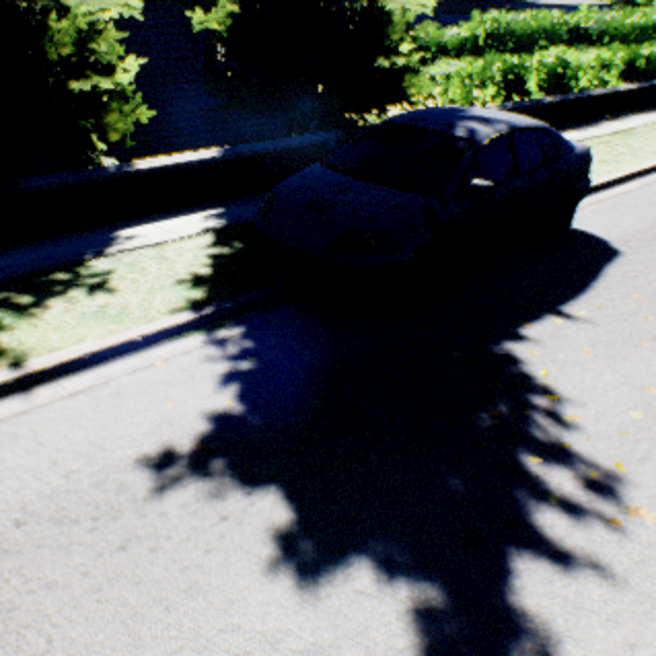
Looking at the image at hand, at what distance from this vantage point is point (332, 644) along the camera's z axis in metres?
3.39

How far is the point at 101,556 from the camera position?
3715 mm

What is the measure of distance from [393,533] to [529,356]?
2602mm

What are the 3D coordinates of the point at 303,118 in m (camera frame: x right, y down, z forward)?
(-0.50, -4.08, 12.36)

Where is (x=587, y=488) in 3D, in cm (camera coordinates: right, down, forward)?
(155, 94, 456)

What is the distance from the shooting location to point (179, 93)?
13460 mm

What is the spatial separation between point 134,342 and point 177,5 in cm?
981

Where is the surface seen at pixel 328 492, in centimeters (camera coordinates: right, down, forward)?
(-4, 99, 433)

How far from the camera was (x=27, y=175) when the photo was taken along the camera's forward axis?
867cm

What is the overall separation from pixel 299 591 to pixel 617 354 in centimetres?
383

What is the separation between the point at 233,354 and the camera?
19.2 ft

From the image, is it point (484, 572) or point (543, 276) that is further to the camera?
point (543, 276)

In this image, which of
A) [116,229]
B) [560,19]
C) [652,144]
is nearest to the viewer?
[116,229]

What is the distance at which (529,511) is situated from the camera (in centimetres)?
433

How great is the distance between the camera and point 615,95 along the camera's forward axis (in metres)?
18.9

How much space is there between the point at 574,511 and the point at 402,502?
39.5 inches

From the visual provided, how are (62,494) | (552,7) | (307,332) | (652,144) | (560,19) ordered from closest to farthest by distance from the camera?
1. (62,494)
2. (307,332)
3. (652,144)
4. (560,19)
5. (552,7)

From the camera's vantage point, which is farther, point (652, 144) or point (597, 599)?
point (652, 144)

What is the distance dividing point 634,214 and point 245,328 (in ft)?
22.1

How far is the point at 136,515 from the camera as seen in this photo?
4.02 meters

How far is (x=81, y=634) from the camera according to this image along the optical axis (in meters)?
3.28

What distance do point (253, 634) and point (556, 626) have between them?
1.45 metres

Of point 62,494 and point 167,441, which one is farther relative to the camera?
point 167,441
